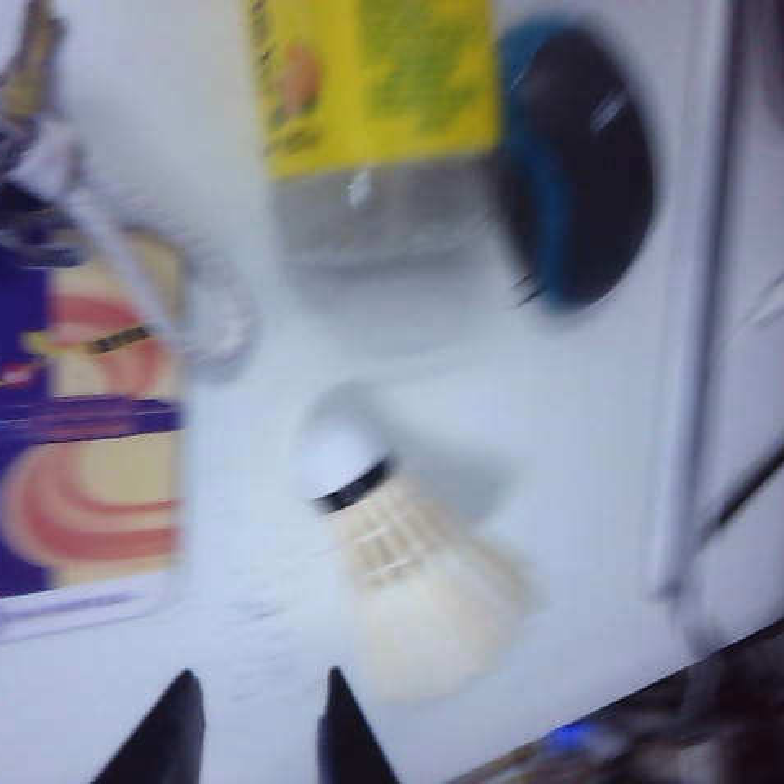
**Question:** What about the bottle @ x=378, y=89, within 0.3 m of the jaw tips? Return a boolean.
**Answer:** True

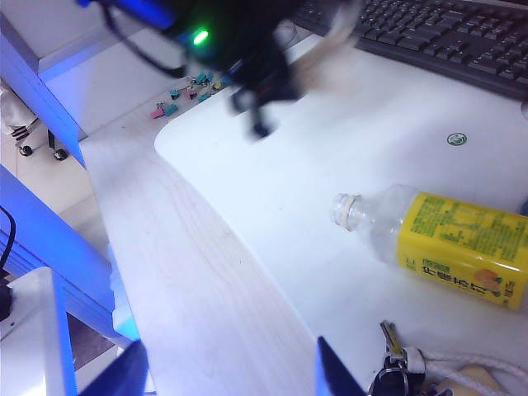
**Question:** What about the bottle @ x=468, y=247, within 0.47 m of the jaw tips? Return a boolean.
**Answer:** True

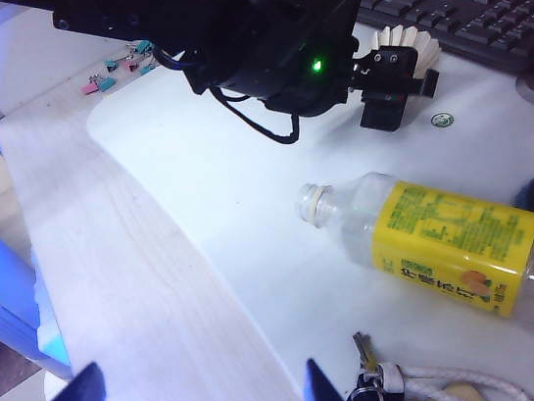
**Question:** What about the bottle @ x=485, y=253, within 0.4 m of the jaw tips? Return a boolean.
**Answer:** True

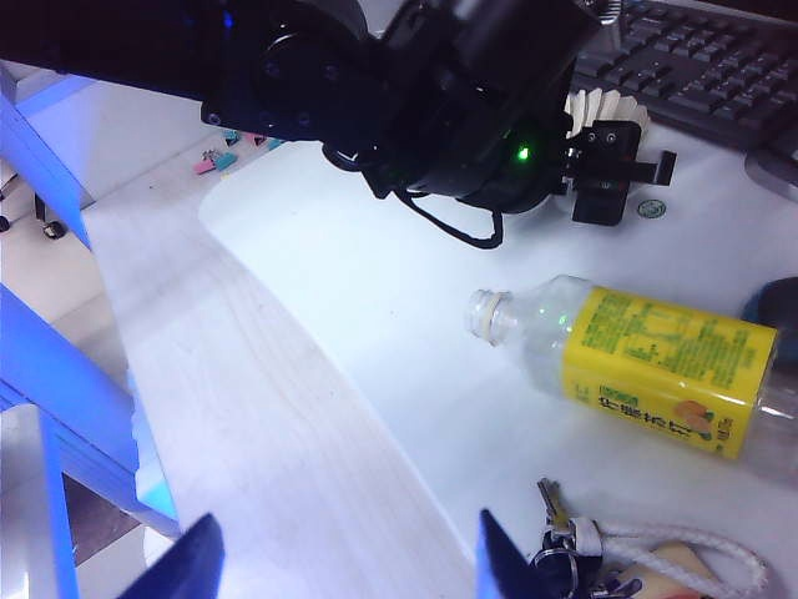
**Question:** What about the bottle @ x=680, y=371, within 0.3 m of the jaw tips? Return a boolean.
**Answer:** True

